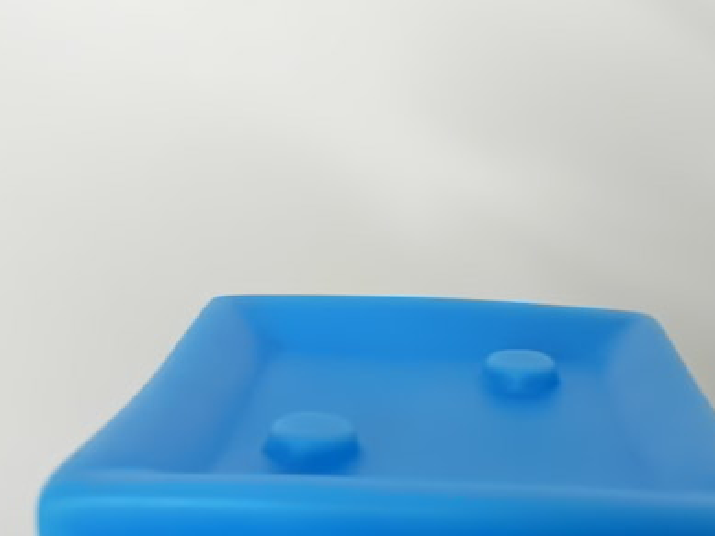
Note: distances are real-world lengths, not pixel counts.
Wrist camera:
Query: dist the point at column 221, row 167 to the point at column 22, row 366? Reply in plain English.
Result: Going straight from the point at column 221, row 167 to the point at column 22, row 366 covers 8.6 cm.
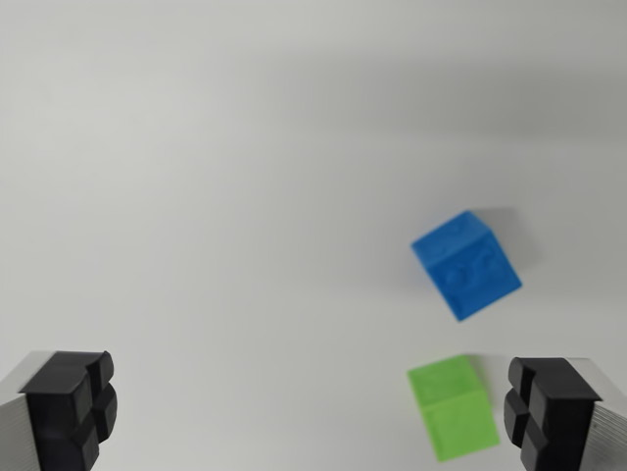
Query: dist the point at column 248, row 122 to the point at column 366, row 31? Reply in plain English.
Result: Going straight from the point at column 248, row 122 to the point at column 366, row 31 covers 11.0 cm.
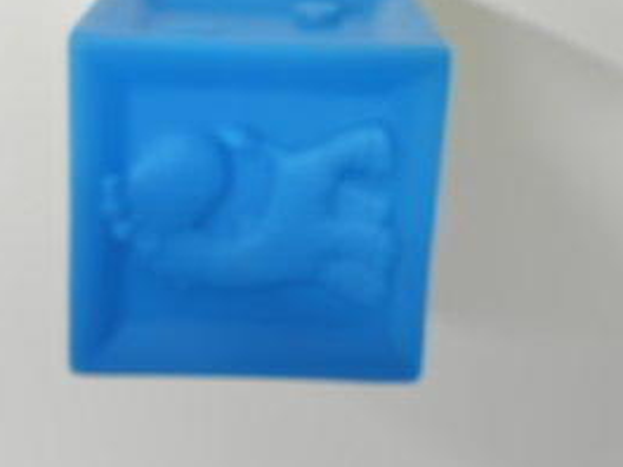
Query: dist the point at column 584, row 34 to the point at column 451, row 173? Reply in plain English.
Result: Going straight from the point at column 584, row 34 to the point at column 451, row 173 covers 4.3 cm.
